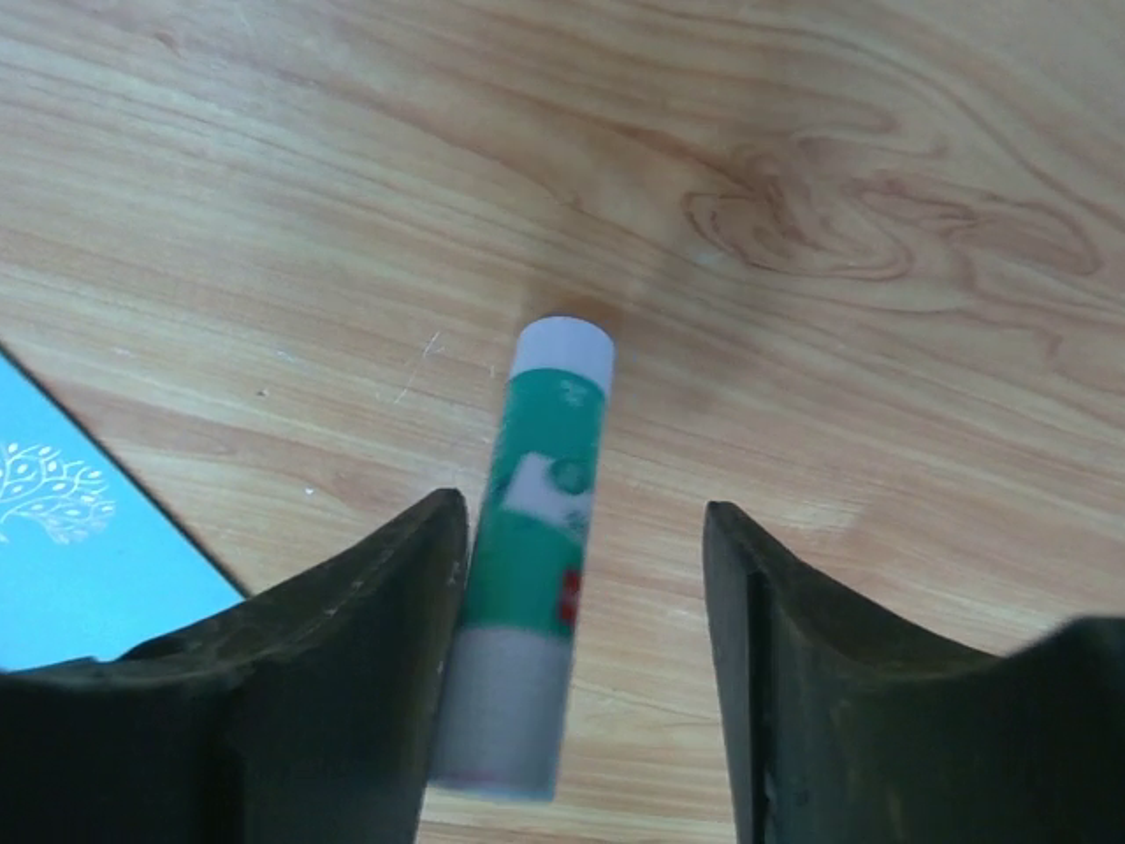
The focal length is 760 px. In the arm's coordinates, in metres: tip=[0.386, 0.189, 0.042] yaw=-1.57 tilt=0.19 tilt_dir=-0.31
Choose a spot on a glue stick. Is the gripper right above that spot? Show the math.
Glue stick: pixel (507, 672)
Spot straight below the gripper: (581, 509)
Gap right in the picture ~ -0.012 m
Gap up in the picture ~ 0.004 m
Picture right, in the arm's axes = (cos(yaw), sin(yaw)) = (cos(-1.57), sin(-1.57)) = (0.001, -1.000)
Picture up, in the arm's axes = (-sin(yaw), cos(yaw)) = (1.000, 0.001)
Move = gap right * picture right + gap up * picture up = -0.012 * (0.001, -1.000) + 0.004 * (1.000, 0.001) = (0.004, 0.012) m
New position = tip + move = (0.386, 0.189) + (0.004, 0.012) = (0.390, 0.201) m
Length of the move = sqrt(0.004**2 + 0.012**2) = 0.013 m
Lined up (within 0.02 m)? 0.013 < 0.02, so yes
